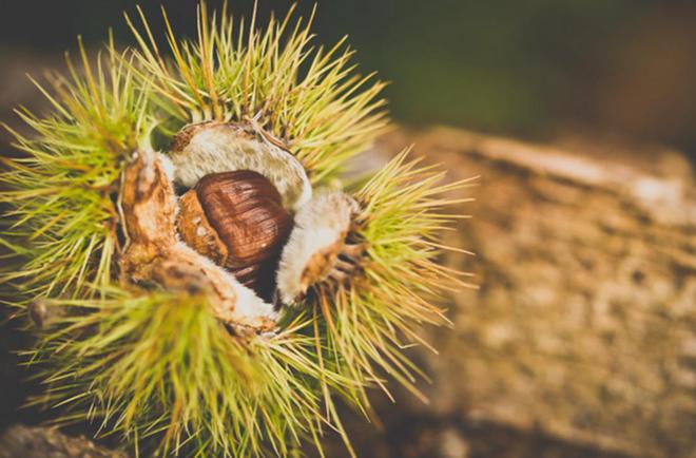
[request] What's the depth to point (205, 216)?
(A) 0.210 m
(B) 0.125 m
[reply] (B)
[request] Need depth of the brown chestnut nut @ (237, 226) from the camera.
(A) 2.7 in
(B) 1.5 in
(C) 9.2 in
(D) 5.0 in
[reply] (D)
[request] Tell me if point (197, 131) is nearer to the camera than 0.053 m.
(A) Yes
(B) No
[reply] (B)
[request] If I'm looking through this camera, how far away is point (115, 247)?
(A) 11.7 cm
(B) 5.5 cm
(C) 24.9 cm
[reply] (A)
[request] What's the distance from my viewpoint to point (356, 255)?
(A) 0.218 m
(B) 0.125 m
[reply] (B)
